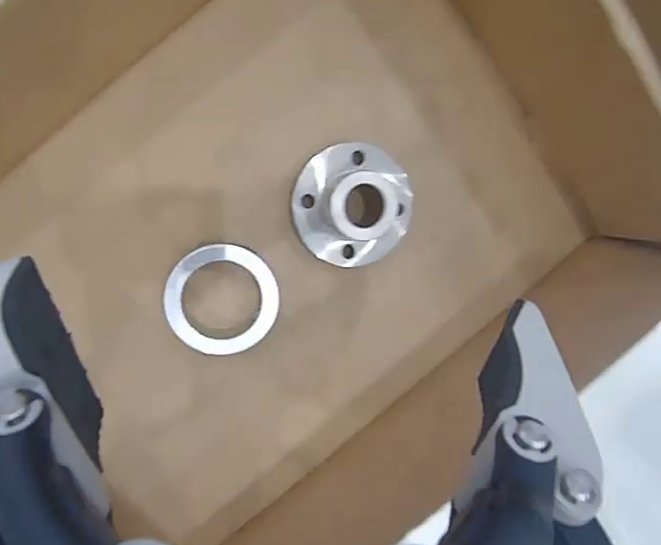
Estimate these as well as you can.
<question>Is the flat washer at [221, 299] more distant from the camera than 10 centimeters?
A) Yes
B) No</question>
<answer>A</answer>
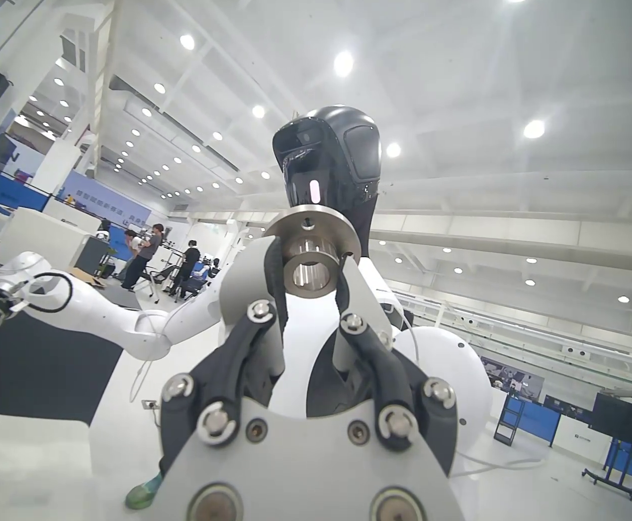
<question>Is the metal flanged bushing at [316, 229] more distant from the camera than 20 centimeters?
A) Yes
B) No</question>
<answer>B</answer>
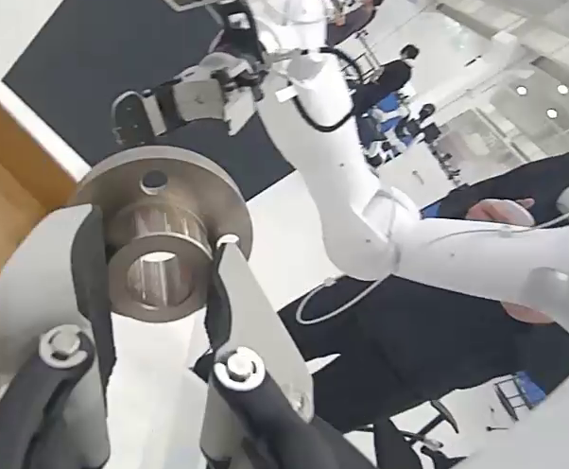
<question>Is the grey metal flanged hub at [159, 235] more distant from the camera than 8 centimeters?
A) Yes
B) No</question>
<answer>A</answer>
